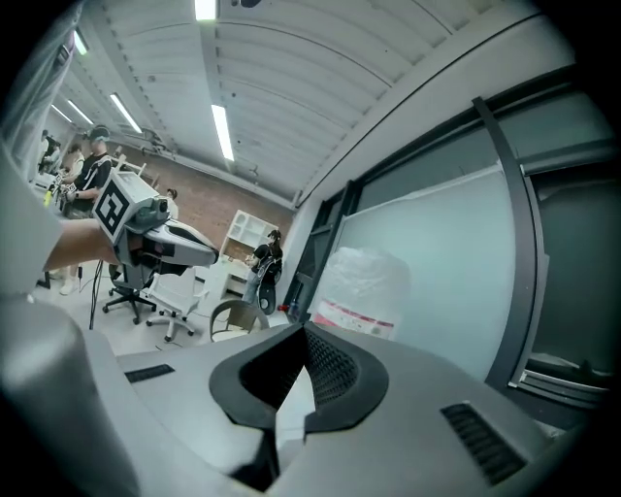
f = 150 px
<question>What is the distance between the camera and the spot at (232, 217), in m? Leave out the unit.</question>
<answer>3.21</answer>
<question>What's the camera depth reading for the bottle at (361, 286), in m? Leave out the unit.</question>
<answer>0.32</answer>
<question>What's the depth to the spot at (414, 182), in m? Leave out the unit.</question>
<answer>1.07</answer>
